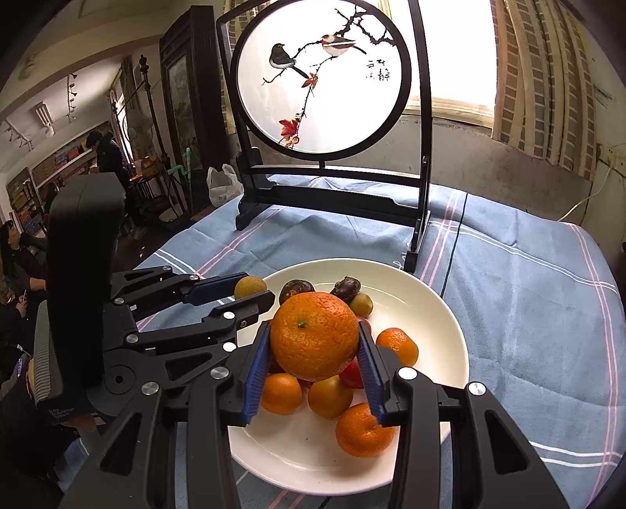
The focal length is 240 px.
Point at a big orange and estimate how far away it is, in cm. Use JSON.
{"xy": [313, 334], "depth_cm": 10.0}
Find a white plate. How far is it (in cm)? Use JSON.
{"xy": [294, 451], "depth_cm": 15.9}
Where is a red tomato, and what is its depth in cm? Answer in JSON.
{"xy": [351, 375], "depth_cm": 16.8}
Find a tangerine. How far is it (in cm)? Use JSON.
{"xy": [359, 434], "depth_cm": 13.9}
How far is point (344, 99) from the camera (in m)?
0.286
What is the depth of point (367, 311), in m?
0.250
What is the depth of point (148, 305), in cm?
13.5
